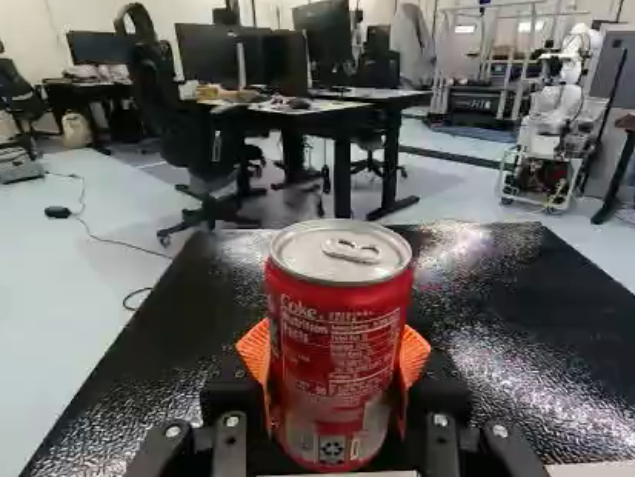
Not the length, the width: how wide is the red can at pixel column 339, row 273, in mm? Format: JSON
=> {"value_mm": 50}
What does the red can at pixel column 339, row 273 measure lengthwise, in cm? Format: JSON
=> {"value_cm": 11.2}
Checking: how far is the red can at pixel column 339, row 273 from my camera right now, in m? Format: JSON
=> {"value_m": 0.128}
